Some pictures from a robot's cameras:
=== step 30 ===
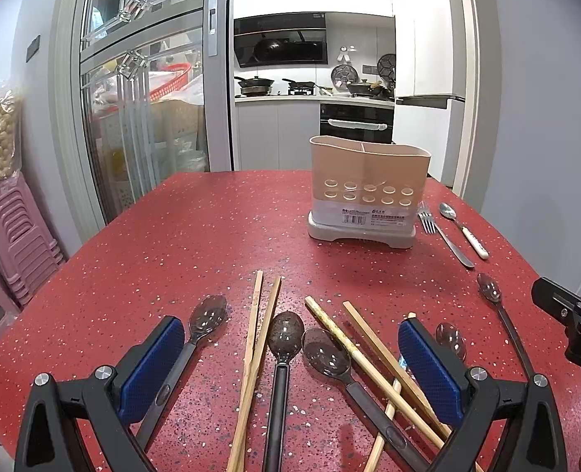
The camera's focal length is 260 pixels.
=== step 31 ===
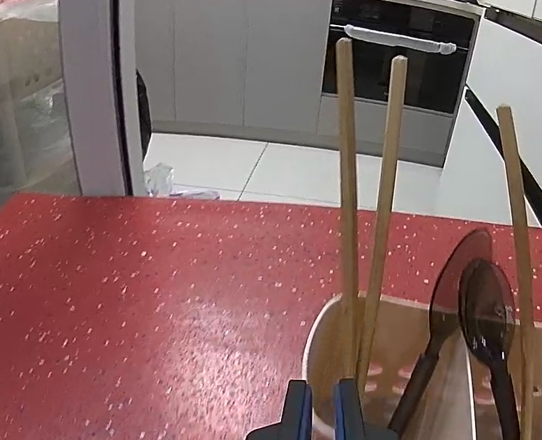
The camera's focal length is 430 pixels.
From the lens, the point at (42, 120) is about sixty-four centimetres away.
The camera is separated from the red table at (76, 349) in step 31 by thirty-two centimetres.
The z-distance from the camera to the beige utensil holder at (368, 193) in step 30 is thirty-one centimetres.
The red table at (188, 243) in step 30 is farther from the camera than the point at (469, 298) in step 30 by eleven centimetres.
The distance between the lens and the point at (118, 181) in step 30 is eighty-three centimetres.
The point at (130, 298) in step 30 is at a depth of twenty-five centimetres.
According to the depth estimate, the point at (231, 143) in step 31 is two hundred one centimetres from the camera.
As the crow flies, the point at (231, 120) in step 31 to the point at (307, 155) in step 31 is forty centimetres.
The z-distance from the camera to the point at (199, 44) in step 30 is fifty-three centimetres.
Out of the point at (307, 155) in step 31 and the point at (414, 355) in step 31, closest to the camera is the point at (414, 355) in step 31.
